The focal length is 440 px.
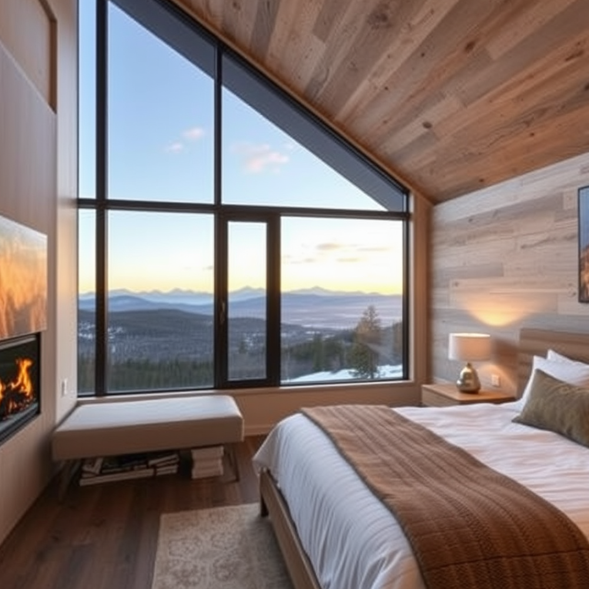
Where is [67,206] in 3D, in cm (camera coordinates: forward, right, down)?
(343, -177, -69)

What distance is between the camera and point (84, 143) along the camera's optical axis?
3881 mm

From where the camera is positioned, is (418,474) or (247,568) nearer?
(418,474)

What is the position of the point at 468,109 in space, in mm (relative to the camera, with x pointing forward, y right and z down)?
(3169, 1246, -1330)

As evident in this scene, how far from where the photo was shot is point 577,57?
7.75 ft

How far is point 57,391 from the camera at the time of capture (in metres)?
3.14

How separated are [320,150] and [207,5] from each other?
160 centimetres

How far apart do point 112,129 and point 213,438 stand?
2.86m

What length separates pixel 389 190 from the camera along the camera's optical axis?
472cm

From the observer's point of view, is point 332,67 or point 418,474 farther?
point 332,67

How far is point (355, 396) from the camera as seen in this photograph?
448 cm

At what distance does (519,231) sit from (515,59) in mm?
1348

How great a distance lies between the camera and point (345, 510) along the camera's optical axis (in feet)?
4.88

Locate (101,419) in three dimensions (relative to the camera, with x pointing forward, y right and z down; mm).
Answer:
(3103, -1360, 882)

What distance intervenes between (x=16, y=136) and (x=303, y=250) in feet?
8.75

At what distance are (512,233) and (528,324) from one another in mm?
739

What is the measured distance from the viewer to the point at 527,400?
8.33ft

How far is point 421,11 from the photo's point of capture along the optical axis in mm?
2684

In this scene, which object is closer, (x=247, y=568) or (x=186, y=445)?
(x=247, y=568)

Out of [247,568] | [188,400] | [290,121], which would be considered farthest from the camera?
[290,121]

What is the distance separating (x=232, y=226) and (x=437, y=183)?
2.04 m

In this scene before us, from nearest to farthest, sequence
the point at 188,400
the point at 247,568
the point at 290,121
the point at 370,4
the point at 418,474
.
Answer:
the point at 418,474
the point at 247,568
the point at 370,4
the point at 188,400
the point at 290,121

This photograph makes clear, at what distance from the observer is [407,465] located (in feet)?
5.68
